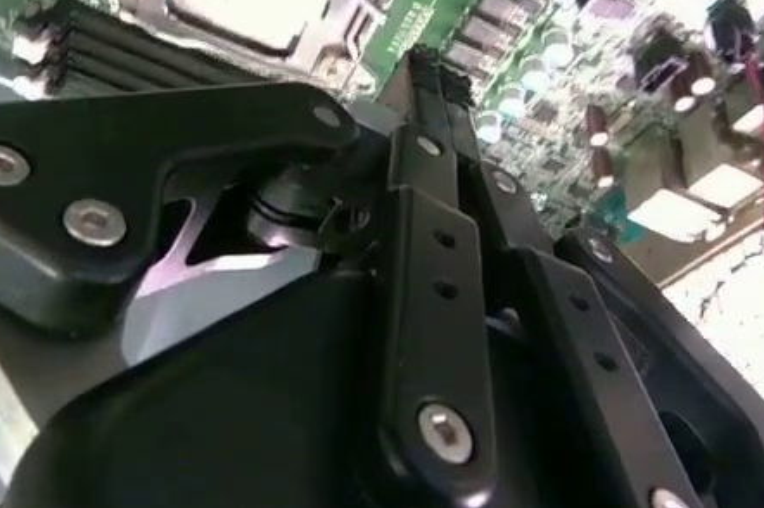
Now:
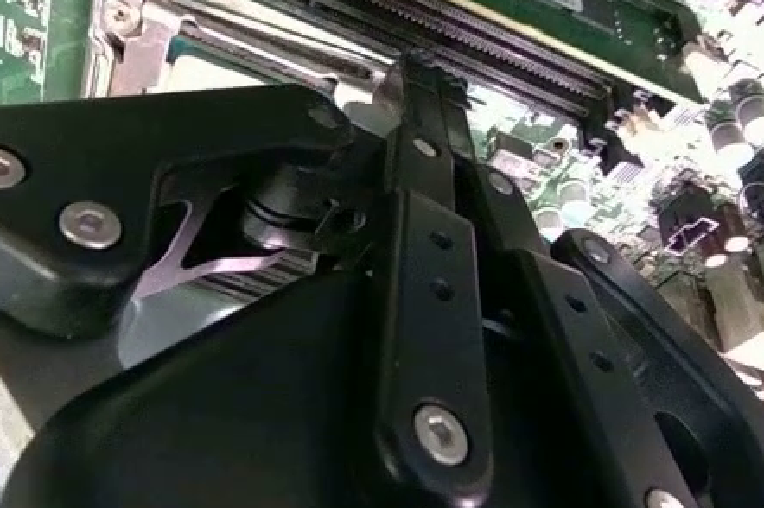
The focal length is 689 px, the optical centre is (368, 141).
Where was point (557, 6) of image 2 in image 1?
out of view
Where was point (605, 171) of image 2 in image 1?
[581, 6]
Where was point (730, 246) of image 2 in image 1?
[696, 88]
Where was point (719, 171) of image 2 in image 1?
[689, 15]
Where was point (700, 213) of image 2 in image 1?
[671, 55]
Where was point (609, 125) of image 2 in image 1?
out of view
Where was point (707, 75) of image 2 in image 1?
out of view
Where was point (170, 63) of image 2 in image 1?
out of view
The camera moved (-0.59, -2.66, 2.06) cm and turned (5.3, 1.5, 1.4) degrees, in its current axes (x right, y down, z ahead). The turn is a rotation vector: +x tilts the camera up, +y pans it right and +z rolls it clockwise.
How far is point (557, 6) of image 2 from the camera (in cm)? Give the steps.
Match in image 1: out of view, so can't triangulate
Depth by eye ≈ 12.7 cm
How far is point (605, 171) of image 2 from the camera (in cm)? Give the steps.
Match in image 1: (581, 6)
Lens distortion: small
Corrected for the turn = (581, 6) rotated by (-5.3, -1.5, -1.4) degrees = (556, 67)
Disparity in y = 67 - 171 = -104 px
Pixels from centre = 67 - 141 = -74 px
Depth = (focal length · move down - pixels from centre · move ahead) / disparity = (689 · (-2.66) - (-74) · 2.06) / (-104) = (-1832.74 - (-152.44)) / (-104) = -1680.3 / (-104) = 16.2 cm
